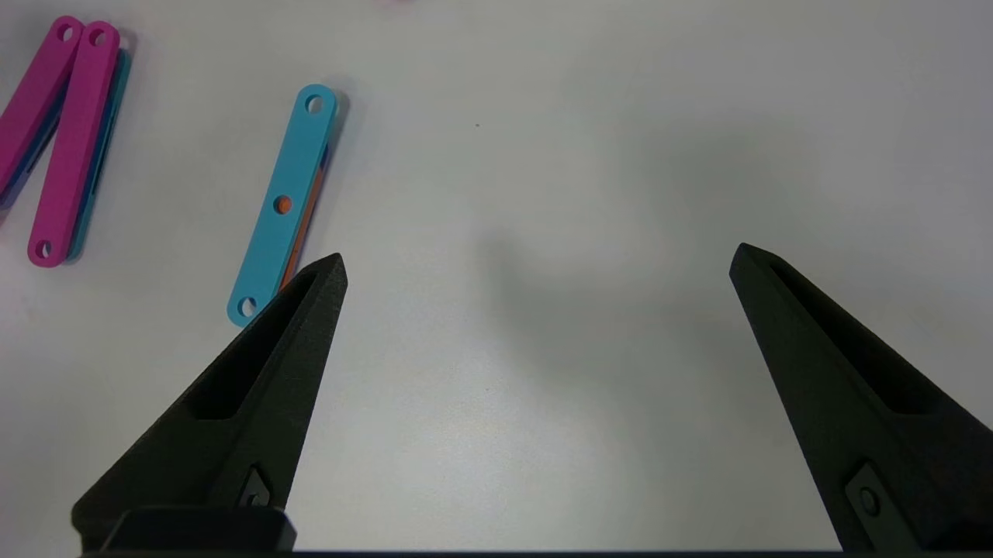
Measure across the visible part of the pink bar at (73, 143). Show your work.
Physical span ≈ 2.0 cm
Opposite edges: (55, 139), (93, 149)
Span in the image = √((93 − 55)² + (149 − 139)²) = 39 px
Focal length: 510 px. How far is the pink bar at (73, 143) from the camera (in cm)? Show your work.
Depth = focal length × physical span / span in the image = 510 × 2.0 / 39 = 26.2 cm
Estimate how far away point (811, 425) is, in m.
0.089
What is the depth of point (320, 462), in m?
0.230
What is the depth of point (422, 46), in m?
0.245
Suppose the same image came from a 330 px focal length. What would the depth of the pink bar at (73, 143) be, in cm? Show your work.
Depth = focal length × physical span / span in the image = 330 × 2.0 / 39 = 16.9 cm
